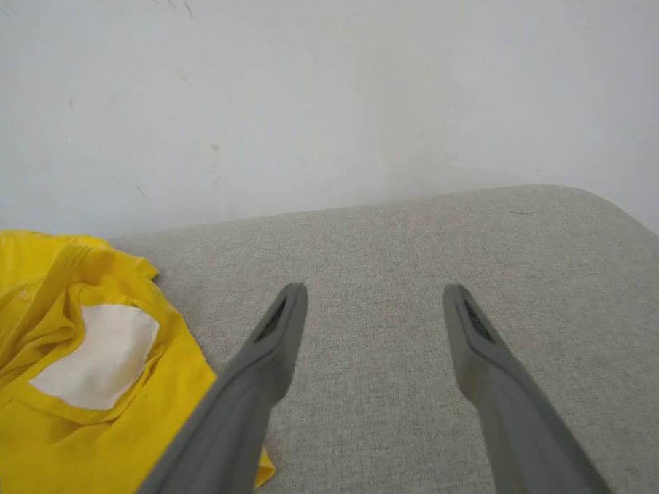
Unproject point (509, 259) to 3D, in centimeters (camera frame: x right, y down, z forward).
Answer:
(13.7, 0.9, 26.3)

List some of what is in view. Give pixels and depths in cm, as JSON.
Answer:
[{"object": "pale wall", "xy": [349, 82], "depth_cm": 42.7}]

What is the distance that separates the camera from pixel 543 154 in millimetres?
460

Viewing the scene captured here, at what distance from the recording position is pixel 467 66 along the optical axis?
40.5cm

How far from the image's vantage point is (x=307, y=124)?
461 mm

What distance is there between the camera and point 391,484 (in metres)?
0.150

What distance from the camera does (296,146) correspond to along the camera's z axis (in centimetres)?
47.9

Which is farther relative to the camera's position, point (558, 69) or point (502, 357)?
point (558, 69)

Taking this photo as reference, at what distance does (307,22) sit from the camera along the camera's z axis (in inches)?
15.48

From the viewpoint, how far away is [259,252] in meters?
0.325

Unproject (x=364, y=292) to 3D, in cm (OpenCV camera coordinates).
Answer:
(2.5, 3.2, 25.3)

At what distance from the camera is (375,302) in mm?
243

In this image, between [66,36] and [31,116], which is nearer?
[66,36]

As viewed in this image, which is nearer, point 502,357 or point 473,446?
point 502,357

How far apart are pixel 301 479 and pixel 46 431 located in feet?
0.403

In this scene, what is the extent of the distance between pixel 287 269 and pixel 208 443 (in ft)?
0.754

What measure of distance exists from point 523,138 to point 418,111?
0.486ft

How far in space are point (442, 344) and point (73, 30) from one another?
19.66 inches
